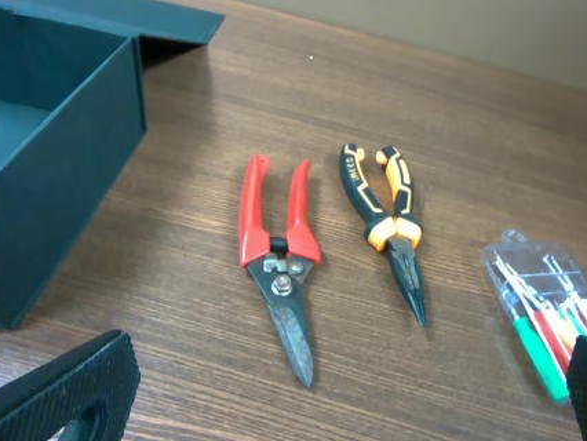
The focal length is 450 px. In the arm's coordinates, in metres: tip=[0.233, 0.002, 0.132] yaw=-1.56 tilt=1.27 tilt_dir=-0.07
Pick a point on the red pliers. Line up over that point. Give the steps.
Red pliers: at (277, 259)
Spot straight below the gripper: below the picture
Gap right in the picture ~ -0.018 m
Gap up in the picture ~ 0.129 m
Picture right, in the arm's axes = (cos(yaw), sin(yaw)) = (cos(-1.56), sin(-1.56)) = (0.011, -1.000)
Picture up, in the arm's axes = (-sin(yaw), cos(yaw)) = (1.000, 0.011)
Move = gap right * picture right + gap up * picture up = -0.018 * (0.011, -1.000) + 0.129 * (1.000, 0.011) = (0.129, 0.019) m
New position = tip + move = (0.233, 0.002) + (0.129, 0.019) = (0.362, 0.021) m
Distance to move = sqrt(0.129**2 + 0.019**2) = 0.130 m
Lined up before moving (within 0.02 m)? 0.130 >= 0.02, so no
